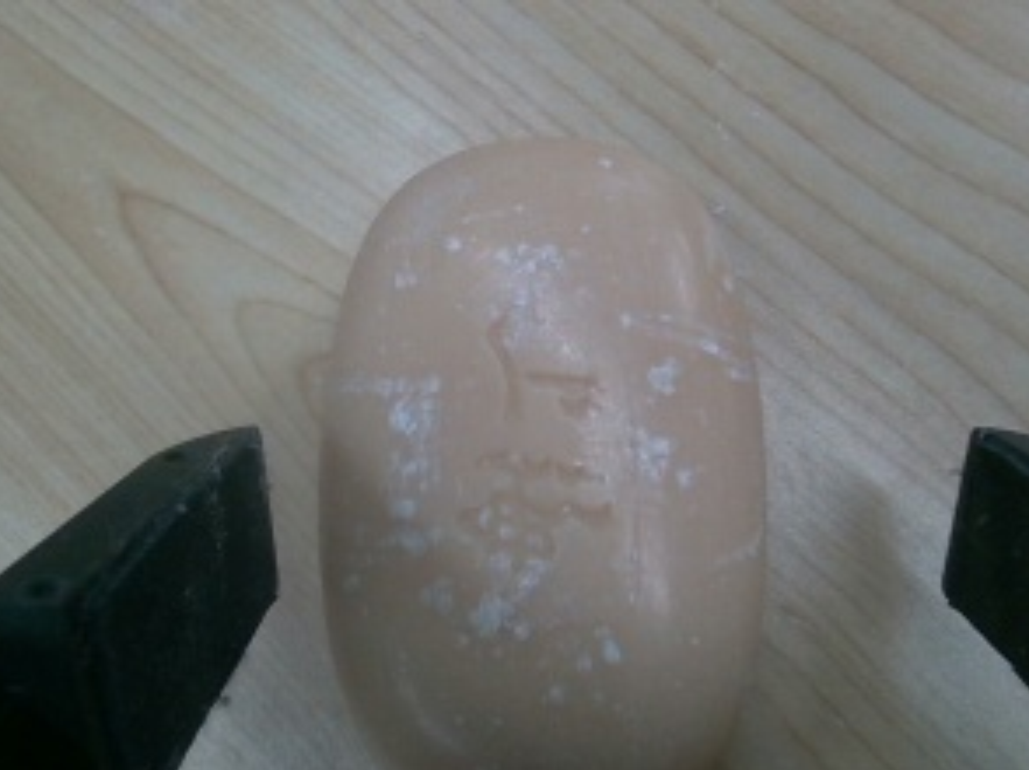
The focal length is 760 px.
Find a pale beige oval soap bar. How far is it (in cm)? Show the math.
Pixel: (547, 463)
Edges: (323, 481), (761, 481)
Apparent size = 761 - 323 = 438 px
Physical size ~ 5.4 cm
Distance = focal length * physical size / apparent size = 760 * 5.4 / 438 = 9.4 cm
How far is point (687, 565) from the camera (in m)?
0.087
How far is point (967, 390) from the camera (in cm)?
11.5
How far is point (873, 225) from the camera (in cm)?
12.2
